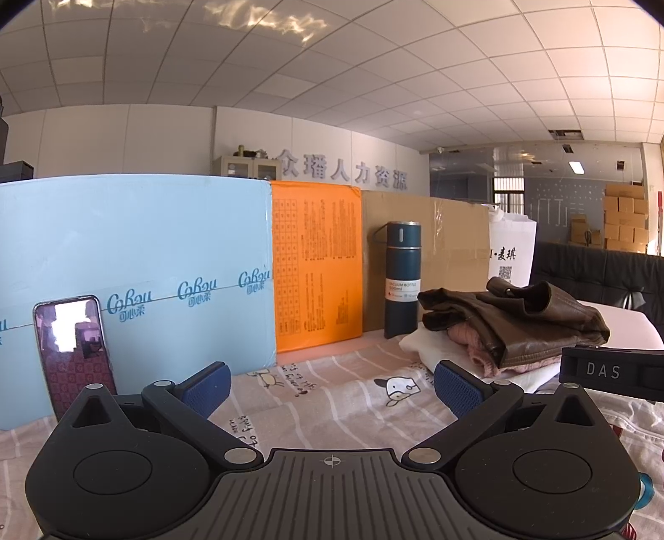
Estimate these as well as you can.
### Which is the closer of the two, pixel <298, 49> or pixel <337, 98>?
Going with pixel <298, 49>.

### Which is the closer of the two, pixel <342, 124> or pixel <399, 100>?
Going with pixel <399, 100>.

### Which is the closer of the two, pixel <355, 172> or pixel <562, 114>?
Going with pixel <562, 114>.

